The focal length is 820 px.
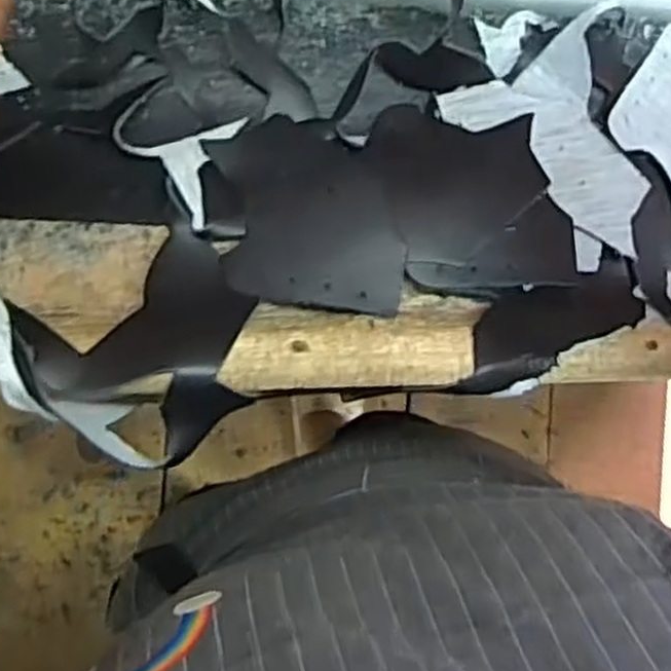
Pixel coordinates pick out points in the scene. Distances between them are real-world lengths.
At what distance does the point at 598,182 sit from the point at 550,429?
37.60 inches

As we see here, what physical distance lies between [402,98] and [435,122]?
1.11 inches

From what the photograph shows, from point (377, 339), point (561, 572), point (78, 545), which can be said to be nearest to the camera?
point (561, 572)

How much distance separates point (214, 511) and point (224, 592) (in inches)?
15.18

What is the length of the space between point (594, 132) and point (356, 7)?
0.542 feet

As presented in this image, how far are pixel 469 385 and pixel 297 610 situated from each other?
0.661 feet

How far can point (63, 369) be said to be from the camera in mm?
430

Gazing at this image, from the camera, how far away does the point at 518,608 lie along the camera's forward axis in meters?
0.270

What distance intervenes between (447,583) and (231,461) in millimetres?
1082

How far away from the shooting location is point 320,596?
0.933 ft

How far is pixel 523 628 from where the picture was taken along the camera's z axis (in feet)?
0.864

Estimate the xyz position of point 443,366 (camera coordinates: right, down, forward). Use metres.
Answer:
(0.060, 0.017, 0.452)

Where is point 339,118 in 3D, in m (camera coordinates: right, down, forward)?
(0.003, -0.131, 0.491)

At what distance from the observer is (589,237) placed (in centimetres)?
47.5

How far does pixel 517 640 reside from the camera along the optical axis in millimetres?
260

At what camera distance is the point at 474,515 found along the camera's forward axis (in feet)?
1.053

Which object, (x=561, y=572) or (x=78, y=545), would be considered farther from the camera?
(x=78, y=545)

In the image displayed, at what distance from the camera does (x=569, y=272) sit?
1.544 ft

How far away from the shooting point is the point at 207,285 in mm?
458

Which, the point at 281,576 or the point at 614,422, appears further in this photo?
the point at 614,422

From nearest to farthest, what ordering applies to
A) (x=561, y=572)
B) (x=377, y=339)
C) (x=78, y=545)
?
(x=561, y=572)
(x=377, y=339)
(x=78, y=545)

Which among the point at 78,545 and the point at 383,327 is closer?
the point at 383,327

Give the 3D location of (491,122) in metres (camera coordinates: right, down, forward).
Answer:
(0.095, -0.130, 0.493)
